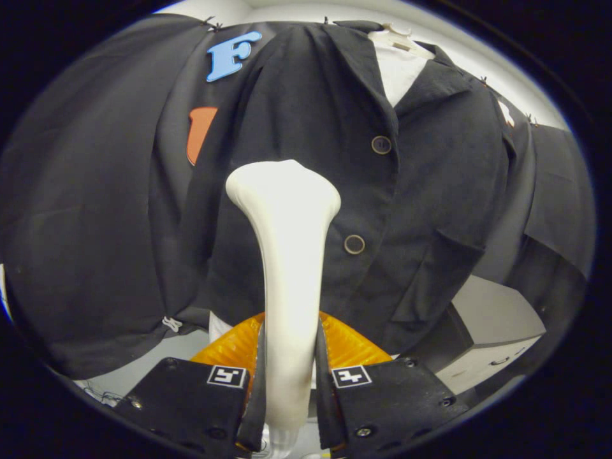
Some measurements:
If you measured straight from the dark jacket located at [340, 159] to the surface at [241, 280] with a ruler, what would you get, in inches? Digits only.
7.9
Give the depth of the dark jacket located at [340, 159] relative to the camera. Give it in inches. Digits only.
7.9
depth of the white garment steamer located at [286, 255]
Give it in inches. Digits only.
4.8
